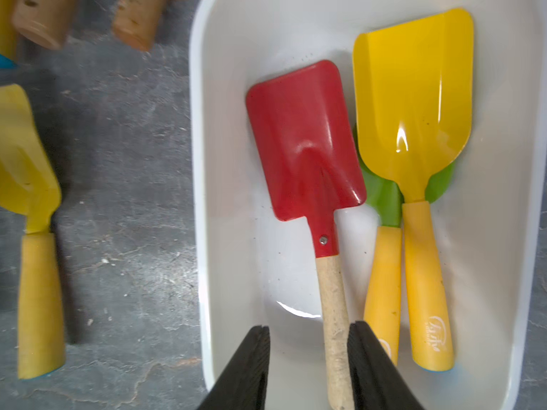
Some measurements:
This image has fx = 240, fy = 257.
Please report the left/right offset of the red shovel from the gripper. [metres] 0.009 m left
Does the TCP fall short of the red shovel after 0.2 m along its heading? no
